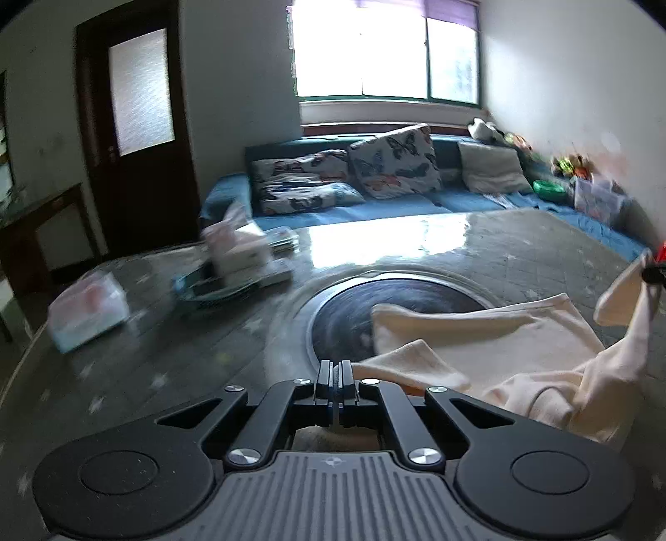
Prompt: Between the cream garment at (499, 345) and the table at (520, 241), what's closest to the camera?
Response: The cream garment is in front.

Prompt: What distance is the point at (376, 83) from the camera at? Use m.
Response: Depth: 2.407 m.

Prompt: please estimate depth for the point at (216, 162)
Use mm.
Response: Close to 1852 mm.

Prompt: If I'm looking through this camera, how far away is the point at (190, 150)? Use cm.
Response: I'd estimate 177.1 cm.

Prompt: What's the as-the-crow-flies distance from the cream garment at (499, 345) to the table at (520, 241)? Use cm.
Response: Around 33.8 cm.

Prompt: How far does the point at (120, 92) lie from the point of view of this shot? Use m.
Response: The point at (120, 92) sits about 1.574 m away.

